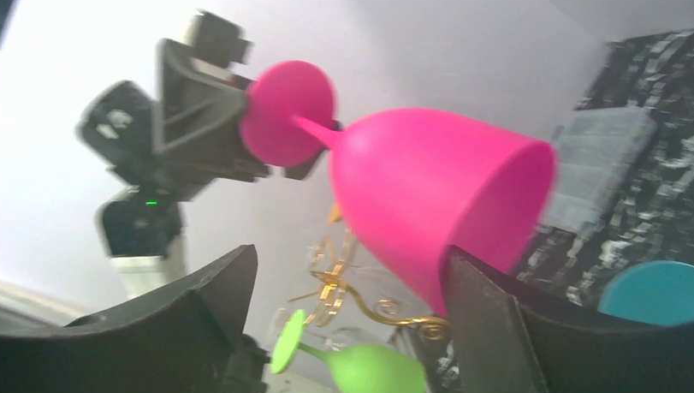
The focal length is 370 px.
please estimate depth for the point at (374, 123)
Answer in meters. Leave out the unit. 0.184
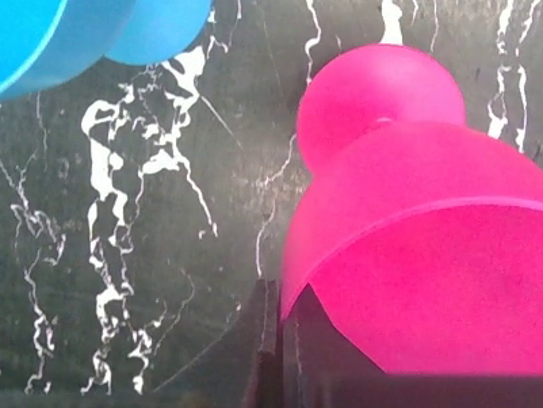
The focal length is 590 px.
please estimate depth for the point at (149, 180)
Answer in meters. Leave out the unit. 0.309
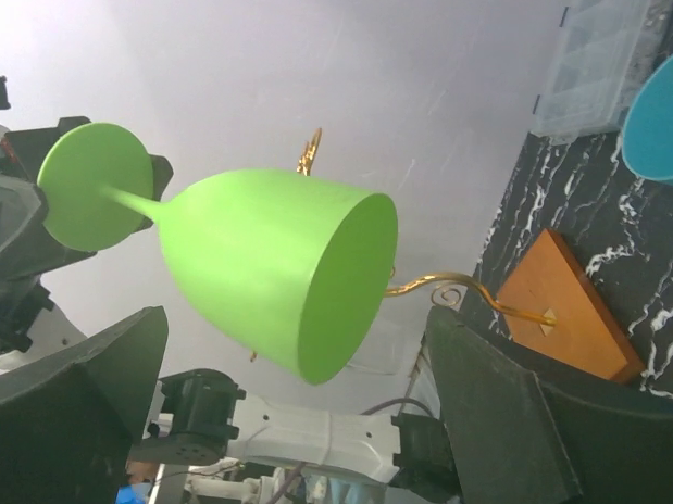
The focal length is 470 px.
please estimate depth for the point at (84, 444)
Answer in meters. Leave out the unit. 0.089
